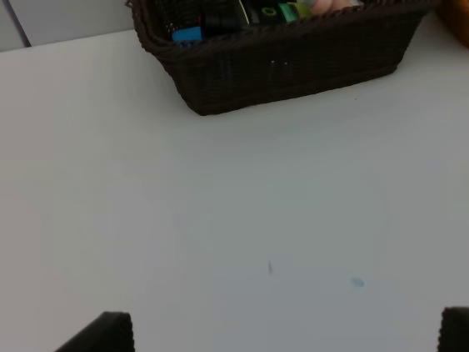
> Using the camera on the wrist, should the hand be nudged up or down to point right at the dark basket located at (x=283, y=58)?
Up.
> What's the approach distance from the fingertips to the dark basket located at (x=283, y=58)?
384 millimetres.
